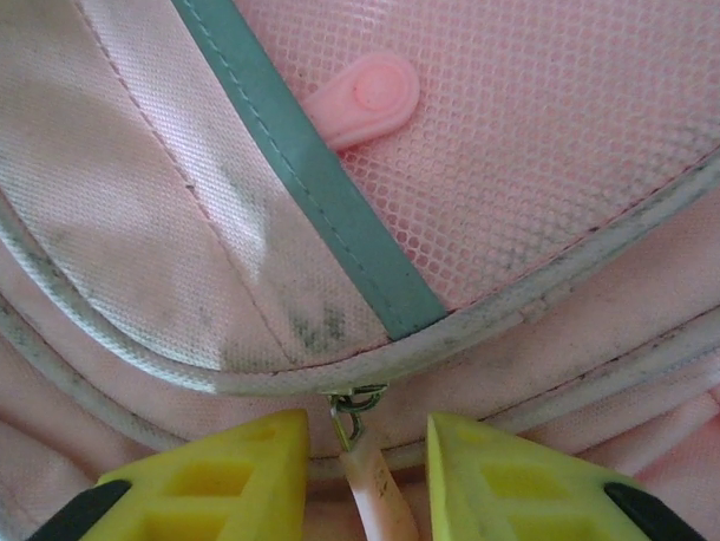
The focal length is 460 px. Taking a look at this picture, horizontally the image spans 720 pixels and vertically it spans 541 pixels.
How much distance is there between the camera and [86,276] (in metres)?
0.085

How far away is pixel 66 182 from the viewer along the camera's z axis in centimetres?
8.6

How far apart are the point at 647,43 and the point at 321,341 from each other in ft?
0.233

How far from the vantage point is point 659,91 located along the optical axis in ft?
0.235

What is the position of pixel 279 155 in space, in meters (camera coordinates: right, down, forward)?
(-0.014, -0.019, 0.077)

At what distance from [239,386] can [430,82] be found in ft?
0.200

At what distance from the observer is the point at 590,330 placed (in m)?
0.086

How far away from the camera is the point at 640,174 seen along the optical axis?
71mm

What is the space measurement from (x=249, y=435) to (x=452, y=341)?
1.49 inches

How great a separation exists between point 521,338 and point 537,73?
1.82 inches

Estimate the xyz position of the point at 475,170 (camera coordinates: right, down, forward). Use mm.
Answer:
(19, -16, 76)

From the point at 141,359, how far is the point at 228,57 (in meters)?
0.056

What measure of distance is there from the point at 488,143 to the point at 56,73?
0.084m

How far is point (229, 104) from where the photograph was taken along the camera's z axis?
8.0cm

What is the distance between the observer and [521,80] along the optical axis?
0.246 ft

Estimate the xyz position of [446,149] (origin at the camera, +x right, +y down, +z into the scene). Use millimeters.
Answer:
(14, -20, 76)

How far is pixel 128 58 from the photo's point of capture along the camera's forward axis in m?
0.087

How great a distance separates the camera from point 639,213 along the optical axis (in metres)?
0.071
